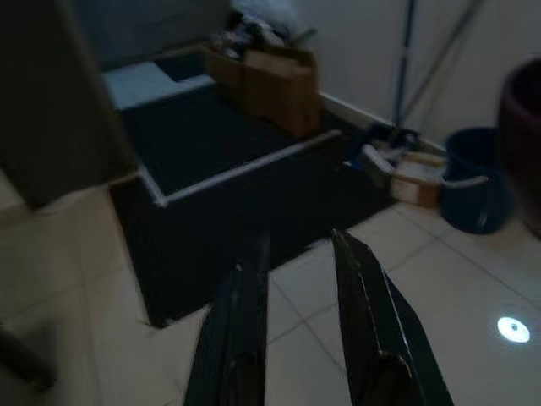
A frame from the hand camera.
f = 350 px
<question>Is distance camera to the point at x=431, y=369 smaller than 5 cm? Return a boolean.</question>
<answer>False</answer>
<question>What's the length of the vector from the point at x=450, y=156 to the point at x=99, y=356, in cm?</question>
<answer>116.5</answer>
<question>Measure the straight-line distance from the point at x=433, y=181 to the point at x=367, y=293. [cm]</question>
<answer>117.6</answer>
